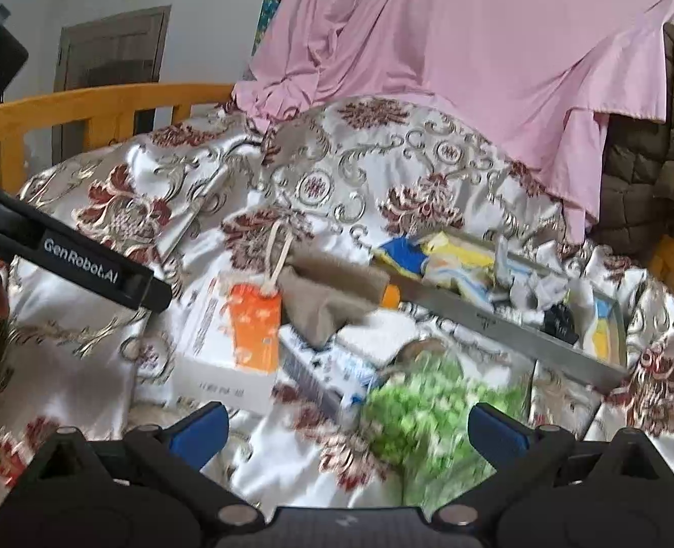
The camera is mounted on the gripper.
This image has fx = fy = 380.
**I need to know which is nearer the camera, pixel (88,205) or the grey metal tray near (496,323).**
Pixel (88,205).

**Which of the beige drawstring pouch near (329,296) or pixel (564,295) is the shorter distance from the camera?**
The beige drawstring pouch near (329,296).

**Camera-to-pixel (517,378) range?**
35.6 cm.

